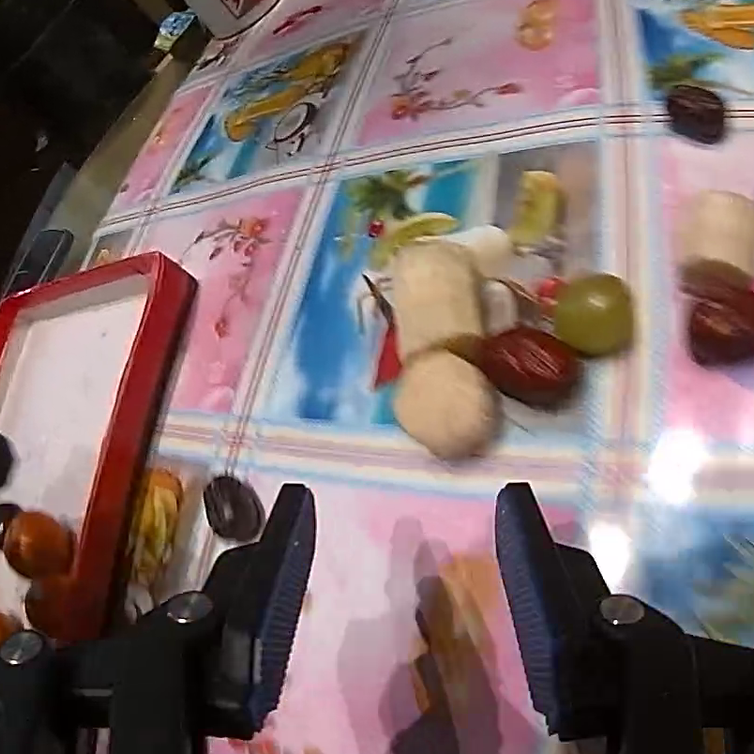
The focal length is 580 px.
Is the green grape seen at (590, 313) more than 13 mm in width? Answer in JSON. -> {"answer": true}
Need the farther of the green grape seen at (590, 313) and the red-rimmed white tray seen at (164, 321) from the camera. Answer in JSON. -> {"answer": "red-rimmed white tray"}
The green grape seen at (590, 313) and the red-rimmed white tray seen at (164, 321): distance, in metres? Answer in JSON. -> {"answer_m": 0.196}
